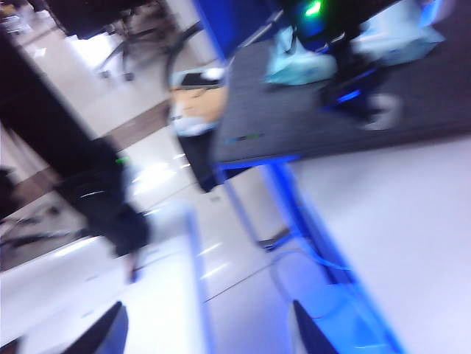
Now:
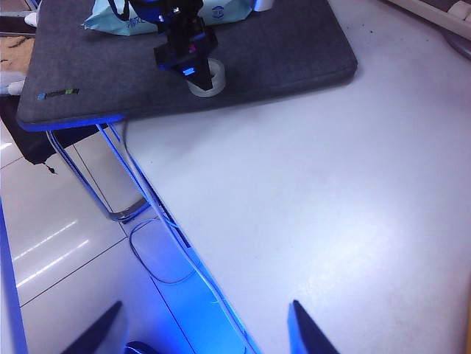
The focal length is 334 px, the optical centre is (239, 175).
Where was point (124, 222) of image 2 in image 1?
[269, 250]
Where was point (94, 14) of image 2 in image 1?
[277, 69]
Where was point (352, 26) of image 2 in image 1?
out of view
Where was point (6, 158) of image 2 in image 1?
[177, 186]
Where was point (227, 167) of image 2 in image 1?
[403, 208]
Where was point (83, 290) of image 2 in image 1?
[231, 310]
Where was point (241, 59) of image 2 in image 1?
[415, 99]
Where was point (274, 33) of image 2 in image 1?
[452, 71]
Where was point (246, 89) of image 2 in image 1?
[423, 129]
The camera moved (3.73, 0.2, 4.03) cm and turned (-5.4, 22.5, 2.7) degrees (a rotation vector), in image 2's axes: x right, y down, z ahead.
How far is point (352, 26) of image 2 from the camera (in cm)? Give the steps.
Match in image 1: out of view, so can't triangulate
Depth ≈ 46.6 cm
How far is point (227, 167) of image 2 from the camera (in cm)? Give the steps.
Match in image 1: (403, 208)
Lens distortion: small
Corrected for the turn = (403, 208) rotated by (5.4, -22.5, -2.7) degrees = (260, 170)
Shift in x = 260 − 227 = 33 px
Pixels from centre = 260 − 239 = 21 px
Depth = (focal length × move right − pixels from centre × move ahead) / shift = (334 × 3.73 − 21 × 4.03) / 33 = (1245.82 − 84.63) / 33 = 1161.19 / 33 = 35.2 cm
